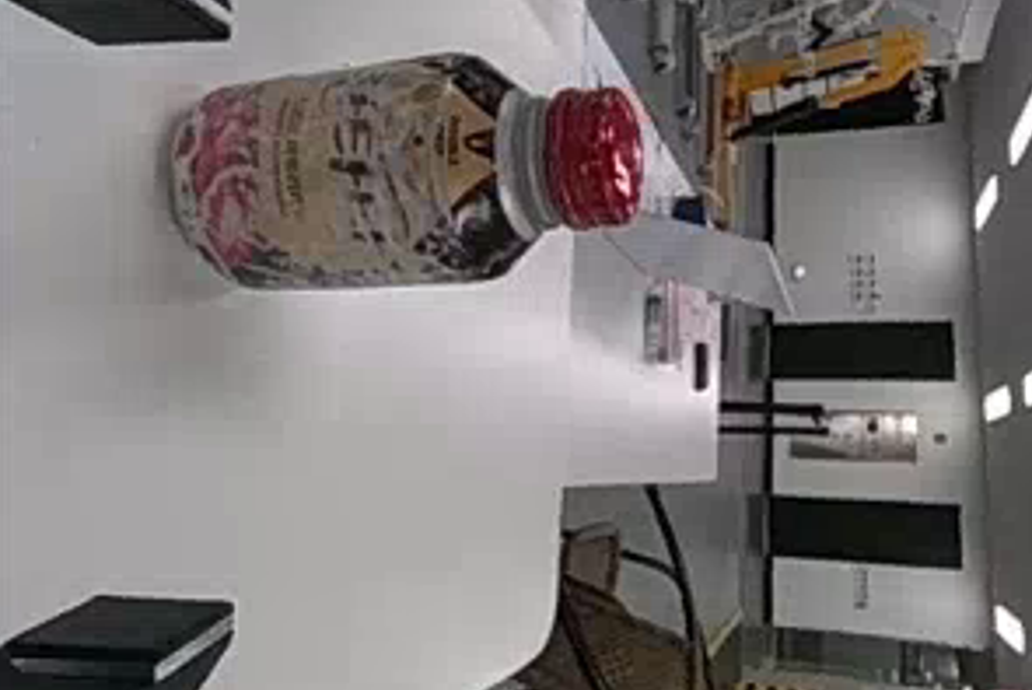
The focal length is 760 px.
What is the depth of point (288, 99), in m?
0.208
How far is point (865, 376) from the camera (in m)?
8.522
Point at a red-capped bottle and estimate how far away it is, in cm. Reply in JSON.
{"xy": [390, 173], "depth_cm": 19.5}
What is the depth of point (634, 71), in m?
3.805
